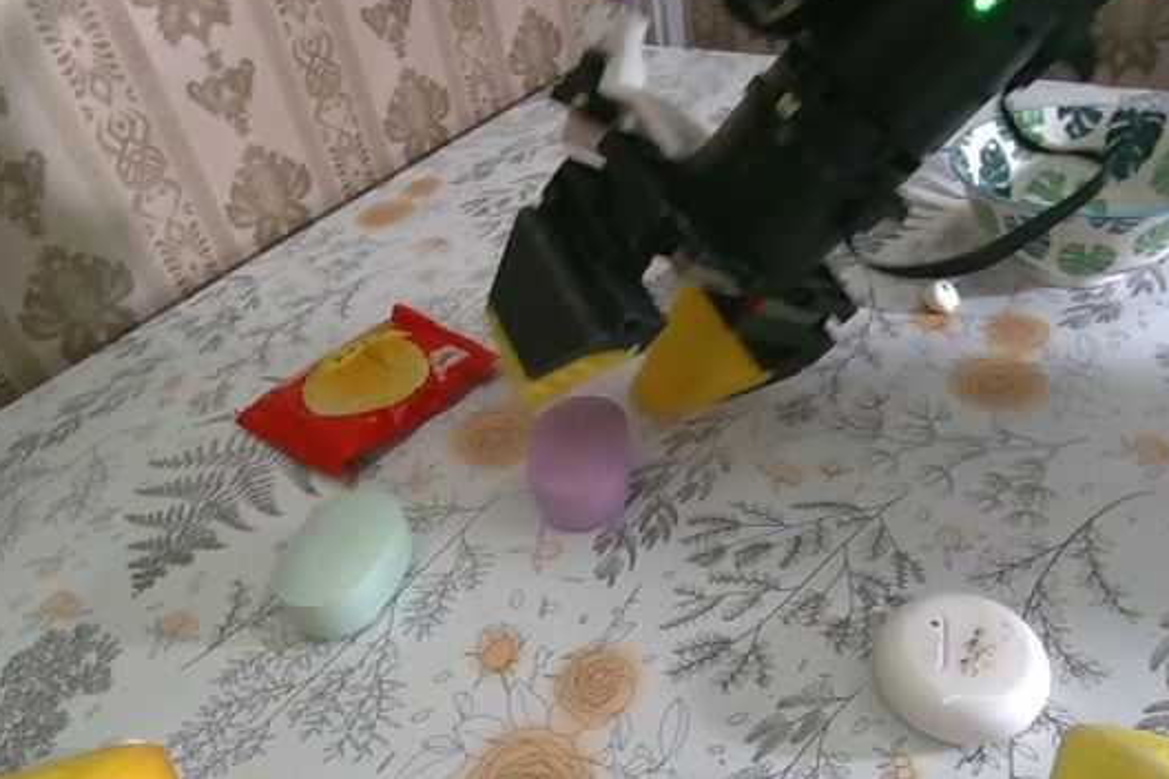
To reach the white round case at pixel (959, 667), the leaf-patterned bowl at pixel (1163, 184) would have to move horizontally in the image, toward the left.
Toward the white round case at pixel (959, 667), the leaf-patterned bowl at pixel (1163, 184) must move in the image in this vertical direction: down.
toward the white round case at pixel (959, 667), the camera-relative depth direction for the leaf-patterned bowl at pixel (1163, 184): closer
